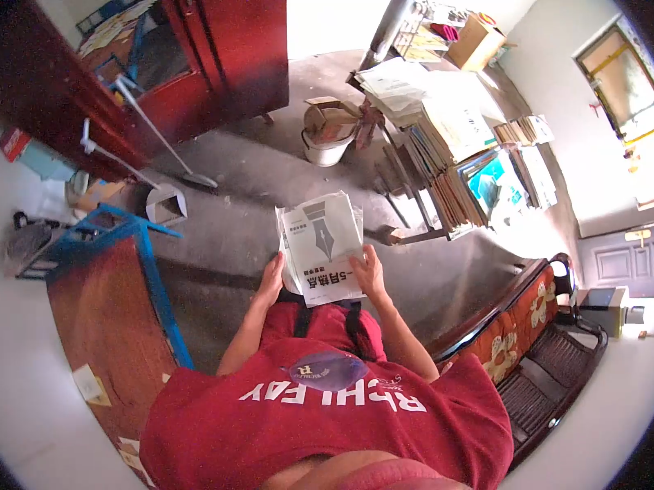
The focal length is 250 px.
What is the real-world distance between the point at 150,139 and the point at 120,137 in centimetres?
17.9

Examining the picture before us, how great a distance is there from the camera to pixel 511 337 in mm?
1043

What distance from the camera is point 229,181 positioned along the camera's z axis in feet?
4.438

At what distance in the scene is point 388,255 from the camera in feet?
4.870

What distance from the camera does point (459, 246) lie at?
1490 millimetres

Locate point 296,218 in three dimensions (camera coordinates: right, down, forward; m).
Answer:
(-0.078, -0.068, 0.638)

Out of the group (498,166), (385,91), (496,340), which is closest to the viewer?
(498,166)

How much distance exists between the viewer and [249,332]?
0.479 meters

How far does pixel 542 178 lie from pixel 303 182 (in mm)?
1307

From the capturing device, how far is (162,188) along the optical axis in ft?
3.883

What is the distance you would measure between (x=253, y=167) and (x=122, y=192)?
0.897m

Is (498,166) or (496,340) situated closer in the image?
(498,166)

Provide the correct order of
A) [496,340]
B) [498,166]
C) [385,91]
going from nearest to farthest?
[498,166], [385,91], [496,340]

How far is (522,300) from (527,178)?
2.796ft

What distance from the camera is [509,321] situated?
107.1cm

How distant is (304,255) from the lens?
644mm

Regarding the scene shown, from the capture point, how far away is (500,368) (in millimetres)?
1025

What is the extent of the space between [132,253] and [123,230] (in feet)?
0.362

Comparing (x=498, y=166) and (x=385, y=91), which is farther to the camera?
(x=385, y=91)

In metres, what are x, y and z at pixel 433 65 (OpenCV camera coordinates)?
(0.915, -1.481, 1.547)

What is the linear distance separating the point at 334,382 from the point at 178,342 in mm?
922

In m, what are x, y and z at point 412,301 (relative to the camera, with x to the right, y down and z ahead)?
(0.514, 0.342, 1.425)
